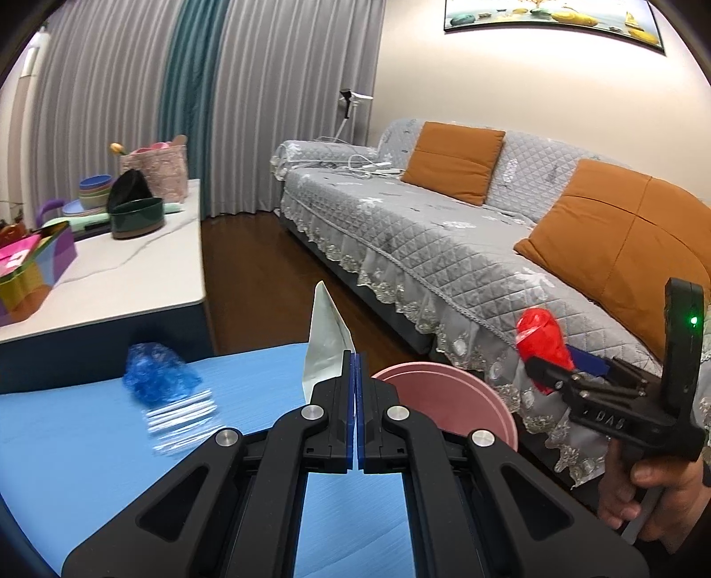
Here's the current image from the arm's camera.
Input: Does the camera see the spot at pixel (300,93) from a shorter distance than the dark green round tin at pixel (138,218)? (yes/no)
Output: No
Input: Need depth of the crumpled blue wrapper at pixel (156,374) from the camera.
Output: Estimated at 24.1 centimeters.
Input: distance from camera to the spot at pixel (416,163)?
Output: 131.8 centimeters.
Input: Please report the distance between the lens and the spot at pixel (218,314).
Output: The depth is 89.7 centimeters.
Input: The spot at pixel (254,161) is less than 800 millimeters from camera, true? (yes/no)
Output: No
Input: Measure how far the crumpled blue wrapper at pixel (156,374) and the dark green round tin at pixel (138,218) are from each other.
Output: I'd say 35.7 centimeters.
